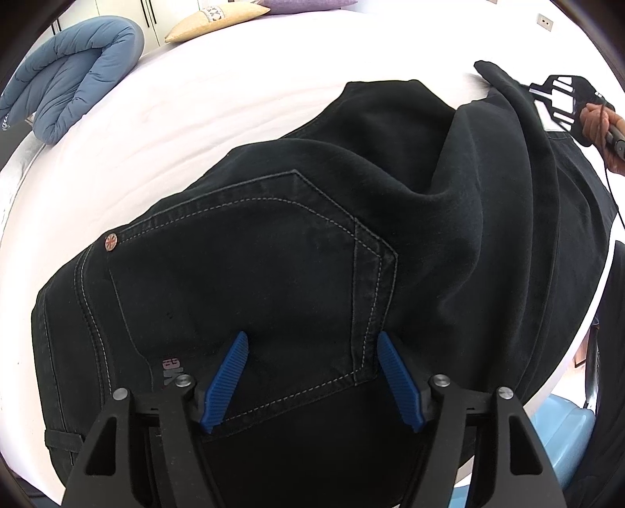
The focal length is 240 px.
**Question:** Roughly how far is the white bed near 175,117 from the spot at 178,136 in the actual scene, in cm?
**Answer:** About 5.7 cm.

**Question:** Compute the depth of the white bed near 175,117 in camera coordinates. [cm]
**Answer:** About 21.9 cm.

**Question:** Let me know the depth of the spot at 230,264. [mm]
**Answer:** About 118 mm.

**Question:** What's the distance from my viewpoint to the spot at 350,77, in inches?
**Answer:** About 9.1 in.

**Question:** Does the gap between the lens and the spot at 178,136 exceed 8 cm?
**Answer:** Yes.

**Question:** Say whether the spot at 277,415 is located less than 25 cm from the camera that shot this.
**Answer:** Yes.

